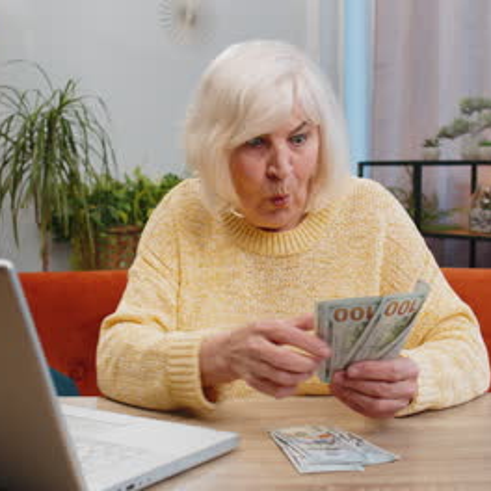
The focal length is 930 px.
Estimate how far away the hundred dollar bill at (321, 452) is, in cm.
106.6
